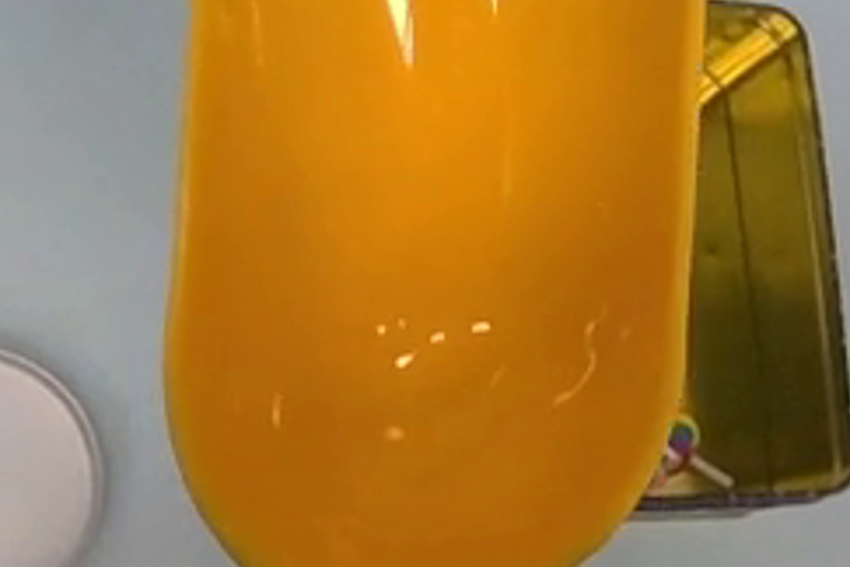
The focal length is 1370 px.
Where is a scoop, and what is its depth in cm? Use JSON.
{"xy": [428, 306], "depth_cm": 15.1}
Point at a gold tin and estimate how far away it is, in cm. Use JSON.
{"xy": [760, 439], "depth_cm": 47.6}
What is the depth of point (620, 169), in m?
0.149
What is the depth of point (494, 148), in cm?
15.2
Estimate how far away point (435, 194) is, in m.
0.152
